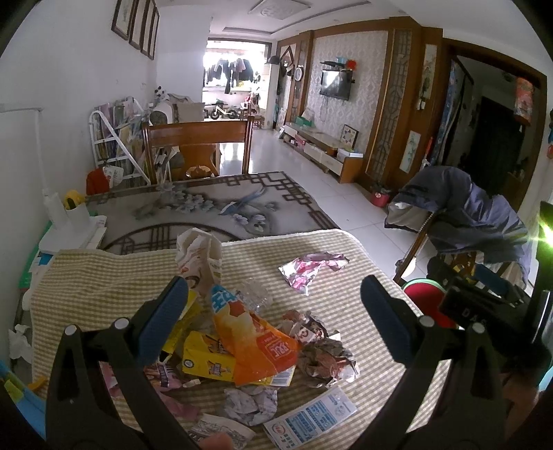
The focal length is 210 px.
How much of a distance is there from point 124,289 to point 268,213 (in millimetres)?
410

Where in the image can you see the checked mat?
(345, 249)

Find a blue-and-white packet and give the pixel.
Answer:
(310,415)

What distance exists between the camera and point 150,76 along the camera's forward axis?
208.6cm

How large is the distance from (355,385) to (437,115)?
2504mm

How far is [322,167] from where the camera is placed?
3054 millimetres

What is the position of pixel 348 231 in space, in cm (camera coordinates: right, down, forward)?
(66.2, 12.8, 185.0)

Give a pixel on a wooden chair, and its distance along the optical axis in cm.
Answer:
[199,145], 71.7 cm

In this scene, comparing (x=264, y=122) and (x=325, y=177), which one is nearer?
(x=325, y=177)

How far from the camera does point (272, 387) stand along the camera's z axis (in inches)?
7.84

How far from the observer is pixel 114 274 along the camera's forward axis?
0.33 meters

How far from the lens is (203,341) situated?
218 mm

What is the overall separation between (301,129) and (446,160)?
243.6 centimetres

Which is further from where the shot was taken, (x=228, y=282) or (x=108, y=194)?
(x=108, y=194)

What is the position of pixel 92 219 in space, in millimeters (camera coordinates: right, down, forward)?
(-478, 6, 402)

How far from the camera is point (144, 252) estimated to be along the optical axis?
0.41 meters

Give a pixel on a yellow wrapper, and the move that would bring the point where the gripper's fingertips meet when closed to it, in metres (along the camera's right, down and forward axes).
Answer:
(204, 357), offset (-0.078, 0.120, 0.058)

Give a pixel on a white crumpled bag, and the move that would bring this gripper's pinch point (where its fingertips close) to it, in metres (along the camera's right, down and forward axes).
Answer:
(199, 253), offset (-0.093, 0.009, 0.115)

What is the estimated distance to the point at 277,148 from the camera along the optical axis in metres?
3.59

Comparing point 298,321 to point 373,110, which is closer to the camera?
point 298,321

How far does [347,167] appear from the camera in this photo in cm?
262.0

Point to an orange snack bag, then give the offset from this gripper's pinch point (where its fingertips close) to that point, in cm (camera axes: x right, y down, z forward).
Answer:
(258, 346), offset (-1.8, 10.4, 6.7)

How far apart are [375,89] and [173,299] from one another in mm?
3047
